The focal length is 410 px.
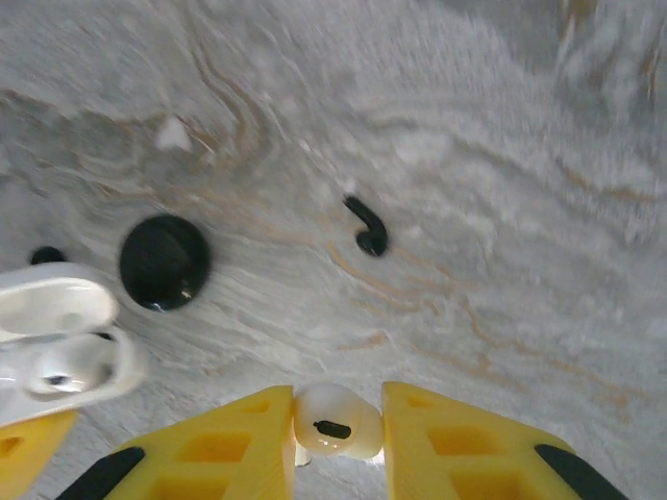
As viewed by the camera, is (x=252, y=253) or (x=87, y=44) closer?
(x=252, y=253)

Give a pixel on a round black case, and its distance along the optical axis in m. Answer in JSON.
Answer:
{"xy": [163, 264], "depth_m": 0.198}

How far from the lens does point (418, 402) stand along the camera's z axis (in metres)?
0.08

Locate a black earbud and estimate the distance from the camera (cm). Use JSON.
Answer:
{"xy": [374, 236], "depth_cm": 17.8}

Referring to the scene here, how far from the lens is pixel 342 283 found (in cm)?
19.1

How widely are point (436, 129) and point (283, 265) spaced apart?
9.5 centimetres

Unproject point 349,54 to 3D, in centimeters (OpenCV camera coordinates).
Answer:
(0.7, -9.2, 19.2)

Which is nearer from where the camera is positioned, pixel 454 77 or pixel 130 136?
pixel 454 77

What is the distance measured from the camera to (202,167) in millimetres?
214

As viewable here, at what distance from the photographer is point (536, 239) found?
0.17 m

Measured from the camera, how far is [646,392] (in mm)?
155

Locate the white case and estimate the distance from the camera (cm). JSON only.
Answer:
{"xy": [57, 333], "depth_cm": 11.2}

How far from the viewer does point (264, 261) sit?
0.20m

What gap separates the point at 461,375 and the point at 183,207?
16.1cm

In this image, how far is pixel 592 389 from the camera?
160 mm

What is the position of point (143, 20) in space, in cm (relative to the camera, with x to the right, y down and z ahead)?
(-10.8, -12.9, 22.7)

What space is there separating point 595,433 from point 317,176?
15.9 centimetres

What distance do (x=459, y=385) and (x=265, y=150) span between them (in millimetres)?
143

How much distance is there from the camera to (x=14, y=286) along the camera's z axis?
10.1 centimetres

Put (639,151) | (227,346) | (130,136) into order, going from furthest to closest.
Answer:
(130,136) → (227,346) → (639,151)
